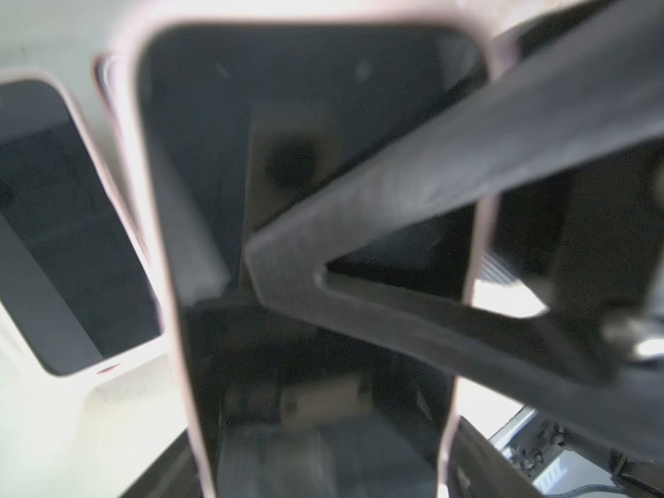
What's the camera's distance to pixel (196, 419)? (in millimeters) 63mm
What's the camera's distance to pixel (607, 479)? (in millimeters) 332mm
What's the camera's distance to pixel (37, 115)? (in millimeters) 160mm
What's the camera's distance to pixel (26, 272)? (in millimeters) 160mm
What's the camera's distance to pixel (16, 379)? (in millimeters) 166mm
